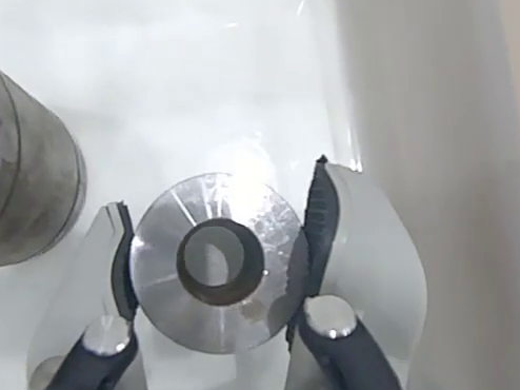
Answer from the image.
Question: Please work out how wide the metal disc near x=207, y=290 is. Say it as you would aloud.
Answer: Four centimetres.

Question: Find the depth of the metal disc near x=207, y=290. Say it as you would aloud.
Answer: Eleven centimetres.

